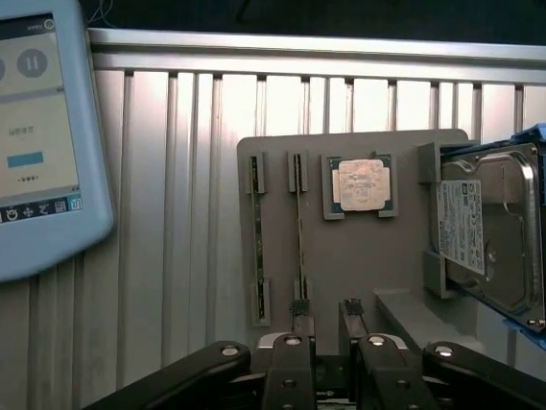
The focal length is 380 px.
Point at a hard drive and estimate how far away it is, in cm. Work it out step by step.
Location: (508, 234)
Endpoints: (507, 316), (510, 140)
Apparent size = sqrt((510 - 507)^2 + (316 - 140)^2) = 176 px
Physical size ≈ 10.3 cm
Distance from the camera = focal length * physical size / apparent size = 380 * 10.3 / 176 = 22.2 cm
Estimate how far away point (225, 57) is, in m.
0.34
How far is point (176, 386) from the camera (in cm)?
8.4
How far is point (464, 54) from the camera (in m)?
0.35
